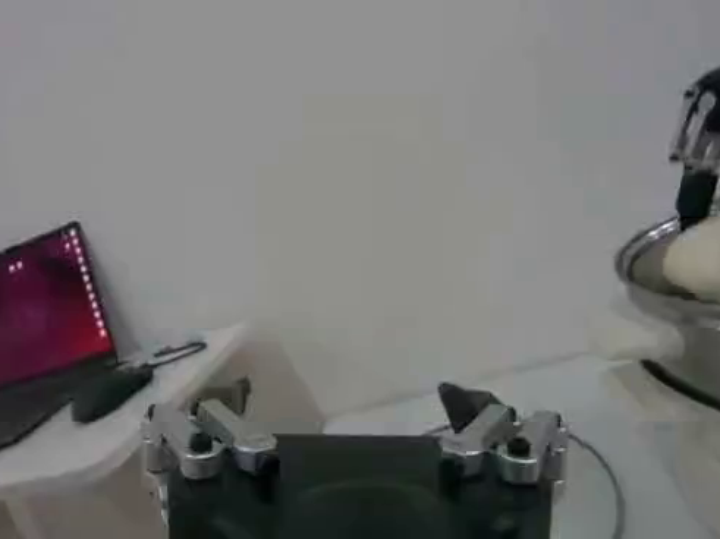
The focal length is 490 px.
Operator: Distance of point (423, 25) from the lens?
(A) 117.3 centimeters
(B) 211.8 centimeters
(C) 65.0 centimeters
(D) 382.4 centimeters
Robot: (C) 65.0 centimeters
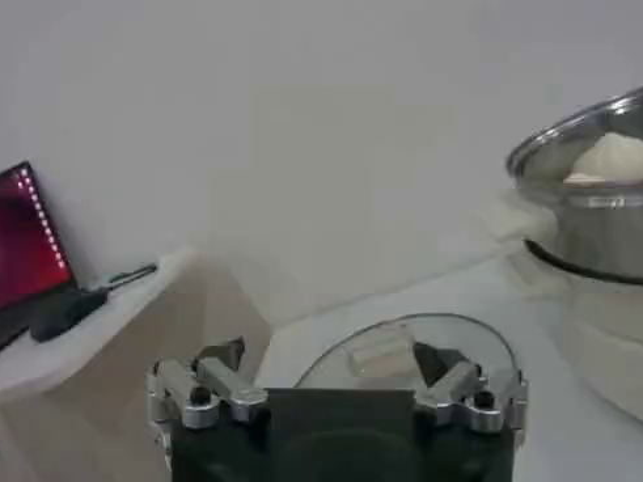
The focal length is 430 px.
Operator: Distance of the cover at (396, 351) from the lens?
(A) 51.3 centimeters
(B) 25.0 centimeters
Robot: (A) 51.3 centimeters
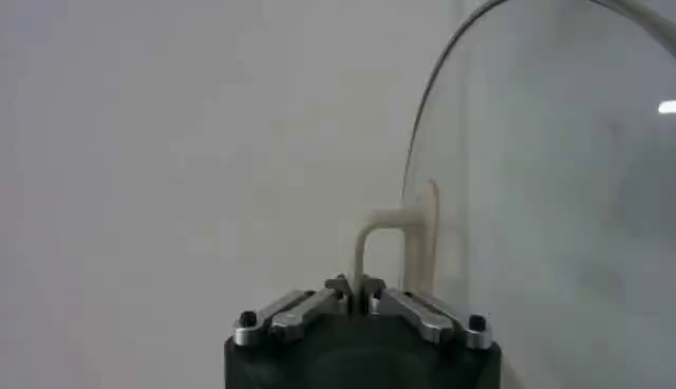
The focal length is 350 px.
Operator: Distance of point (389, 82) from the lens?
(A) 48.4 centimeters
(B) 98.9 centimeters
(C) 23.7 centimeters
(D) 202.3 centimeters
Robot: (A) 48.4 centimeters
